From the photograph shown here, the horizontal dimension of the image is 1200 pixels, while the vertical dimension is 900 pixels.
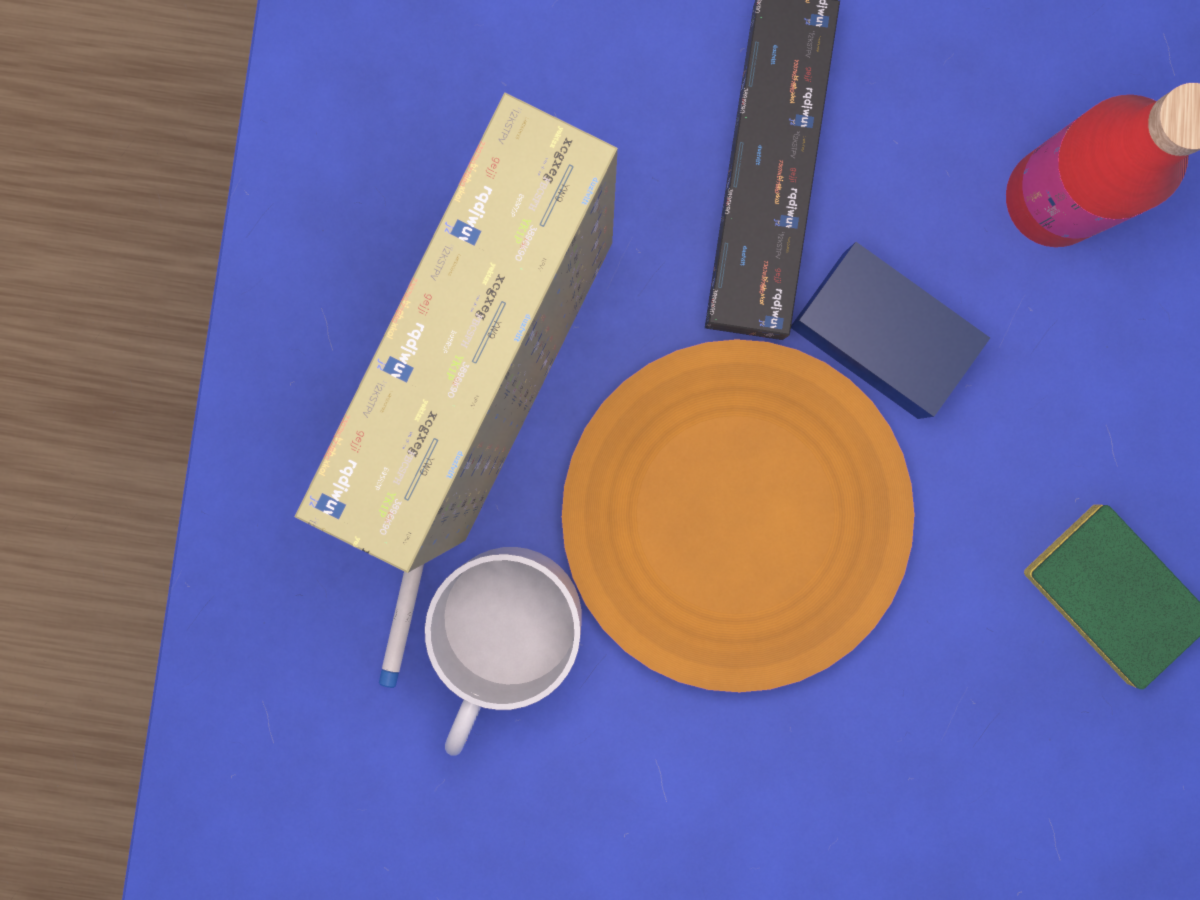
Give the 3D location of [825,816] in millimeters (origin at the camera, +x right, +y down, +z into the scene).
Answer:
(132, 215, 1000)

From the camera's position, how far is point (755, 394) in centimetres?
99.2

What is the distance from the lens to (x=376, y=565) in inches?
39.40

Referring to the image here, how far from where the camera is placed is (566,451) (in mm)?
1002

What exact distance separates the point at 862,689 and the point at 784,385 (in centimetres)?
18.4

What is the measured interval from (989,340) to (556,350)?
0.838ft

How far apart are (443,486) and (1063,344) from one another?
459 millimetres

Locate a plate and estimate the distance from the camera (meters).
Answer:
[738,515], 0.997 meters

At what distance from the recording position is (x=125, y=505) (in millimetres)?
1946

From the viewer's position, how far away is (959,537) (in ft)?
3.284

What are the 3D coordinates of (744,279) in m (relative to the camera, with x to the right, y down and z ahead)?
(0.082, -0.096, 0.962)

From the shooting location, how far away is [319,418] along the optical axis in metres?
1.002

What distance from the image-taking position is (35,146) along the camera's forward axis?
6.395 ft

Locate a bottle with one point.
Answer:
[1105, 167]

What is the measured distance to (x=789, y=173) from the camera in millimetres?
963

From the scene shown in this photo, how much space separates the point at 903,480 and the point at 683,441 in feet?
0.422

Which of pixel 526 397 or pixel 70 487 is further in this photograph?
pixel 70 487

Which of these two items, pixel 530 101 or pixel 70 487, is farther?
pixel 70 487

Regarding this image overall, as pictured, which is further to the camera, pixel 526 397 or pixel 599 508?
pixel 599 508
